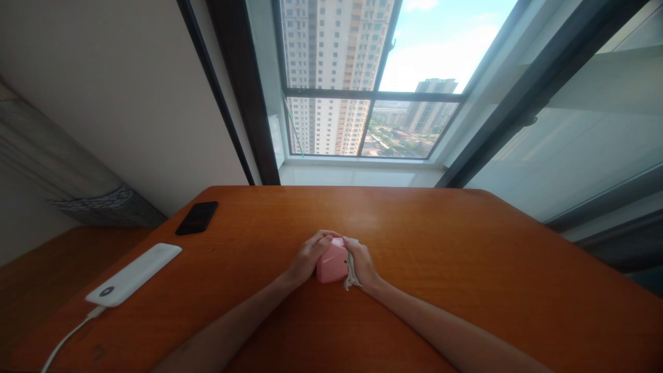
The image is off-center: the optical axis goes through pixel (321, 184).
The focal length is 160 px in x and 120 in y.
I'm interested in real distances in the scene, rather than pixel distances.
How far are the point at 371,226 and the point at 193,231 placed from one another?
54.3cm

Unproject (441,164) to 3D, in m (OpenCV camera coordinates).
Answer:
(1.754, -0.381, 2.330)

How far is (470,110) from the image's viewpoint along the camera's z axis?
1733 millimetres

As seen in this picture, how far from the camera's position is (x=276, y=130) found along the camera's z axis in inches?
73.97

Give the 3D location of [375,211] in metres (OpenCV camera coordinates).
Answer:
(0.187, 0.124, 0.547)

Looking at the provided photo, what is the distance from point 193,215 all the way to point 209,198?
0.380 feet

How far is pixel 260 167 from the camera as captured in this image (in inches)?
29.26

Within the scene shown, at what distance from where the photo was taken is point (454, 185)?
0.858 meters

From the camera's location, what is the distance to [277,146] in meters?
2.001

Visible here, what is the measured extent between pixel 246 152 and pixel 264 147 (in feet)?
0.263

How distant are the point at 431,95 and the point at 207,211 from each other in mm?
2749

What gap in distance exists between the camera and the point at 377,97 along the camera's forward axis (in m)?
1.816

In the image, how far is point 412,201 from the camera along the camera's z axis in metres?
0.601

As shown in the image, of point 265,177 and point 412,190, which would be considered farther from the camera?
point 265,177

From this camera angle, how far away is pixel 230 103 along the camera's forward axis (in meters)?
0.504

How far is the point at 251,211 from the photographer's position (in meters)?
0.552

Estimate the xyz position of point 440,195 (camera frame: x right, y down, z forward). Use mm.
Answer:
(480, 60, 642)

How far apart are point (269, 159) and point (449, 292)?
0.773m

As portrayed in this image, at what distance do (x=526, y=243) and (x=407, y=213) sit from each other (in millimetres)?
321
